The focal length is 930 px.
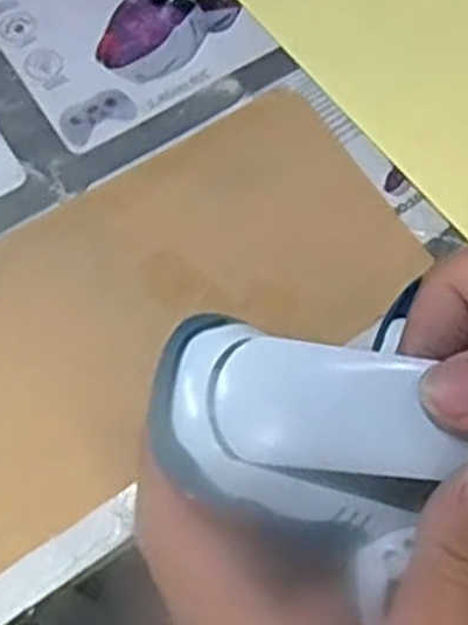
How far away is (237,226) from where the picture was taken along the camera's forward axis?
373mm

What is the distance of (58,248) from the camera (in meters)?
0.374

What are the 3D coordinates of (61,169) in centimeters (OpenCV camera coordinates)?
(-7.1, -6.0, 39.1)

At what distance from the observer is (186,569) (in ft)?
0.856

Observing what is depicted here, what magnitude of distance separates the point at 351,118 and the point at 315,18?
0.056 metres

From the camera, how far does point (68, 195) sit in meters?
0.386

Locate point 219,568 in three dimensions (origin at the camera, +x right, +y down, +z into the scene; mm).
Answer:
(-3, 67, 260)

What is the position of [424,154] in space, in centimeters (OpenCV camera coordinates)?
(8.0, -6.7, 38.3)

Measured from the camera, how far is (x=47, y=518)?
34.2 cm

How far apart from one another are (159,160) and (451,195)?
0.122 metres

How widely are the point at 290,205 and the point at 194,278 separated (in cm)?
4.9

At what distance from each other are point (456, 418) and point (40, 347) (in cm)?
16.8

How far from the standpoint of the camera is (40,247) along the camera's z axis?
1.228 ft

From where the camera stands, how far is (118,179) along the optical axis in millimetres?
385

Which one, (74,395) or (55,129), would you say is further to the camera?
(55,129)

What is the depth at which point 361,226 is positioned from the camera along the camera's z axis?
371 mm

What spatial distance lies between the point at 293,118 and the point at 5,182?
12.1 centimetres

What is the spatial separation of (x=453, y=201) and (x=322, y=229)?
0.185 ft

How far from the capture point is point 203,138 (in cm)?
39.0

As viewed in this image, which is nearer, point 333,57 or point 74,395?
point 74,395
